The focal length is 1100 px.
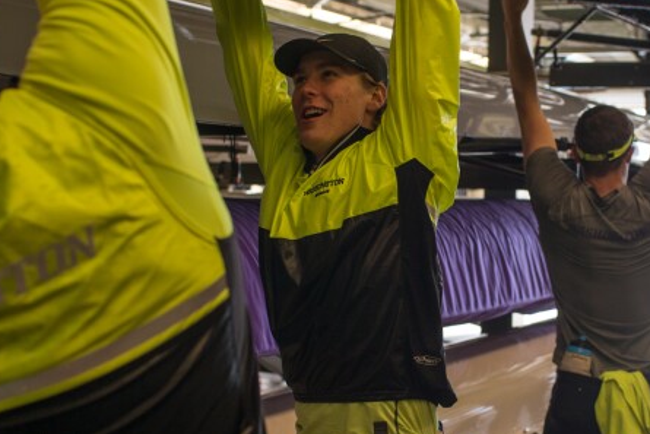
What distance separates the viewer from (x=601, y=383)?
281 cm

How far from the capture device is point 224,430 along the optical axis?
1.05m

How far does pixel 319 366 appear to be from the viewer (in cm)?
185

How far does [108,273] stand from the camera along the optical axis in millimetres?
948

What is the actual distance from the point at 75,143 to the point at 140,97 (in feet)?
0.23

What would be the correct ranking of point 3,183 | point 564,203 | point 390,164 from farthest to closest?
point 564,203
point 390,164
point 3,183

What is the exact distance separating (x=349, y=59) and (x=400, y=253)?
1.18 feet

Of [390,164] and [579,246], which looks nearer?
[390,164]

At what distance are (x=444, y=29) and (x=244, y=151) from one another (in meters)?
2.36

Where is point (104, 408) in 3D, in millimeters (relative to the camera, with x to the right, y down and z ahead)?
(-188, 165, 968)

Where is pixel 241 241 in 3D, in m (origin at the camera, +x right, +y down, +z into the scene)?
(-0.18, 0.05, 2.39)

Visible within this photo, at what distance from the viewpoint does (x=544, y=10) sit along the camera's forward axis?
12.1m

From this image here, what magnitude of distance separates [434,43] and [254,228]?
0.90m

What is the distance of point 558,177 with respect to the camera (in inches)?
112

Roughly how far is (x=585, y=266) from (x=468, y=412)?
0.79 meters

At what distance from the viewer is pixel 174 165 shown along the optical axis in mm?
981

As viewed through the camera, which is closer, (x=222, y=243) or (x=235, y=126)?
(x=222, y=243)

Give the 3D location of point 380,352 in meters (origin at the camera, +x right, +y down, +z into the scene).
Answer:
(0.09, 0.22, 1.80)

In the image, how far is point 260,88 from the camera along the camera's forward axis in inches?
80.5

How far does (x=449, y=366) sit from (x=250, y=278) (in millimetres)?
1260

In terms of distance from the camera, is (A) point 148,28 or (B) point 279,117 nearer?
(A) point 148,28

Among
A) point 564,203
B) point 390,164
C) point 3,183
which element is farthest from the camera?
point 564,203

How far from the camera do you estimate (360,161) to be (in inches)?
70.8
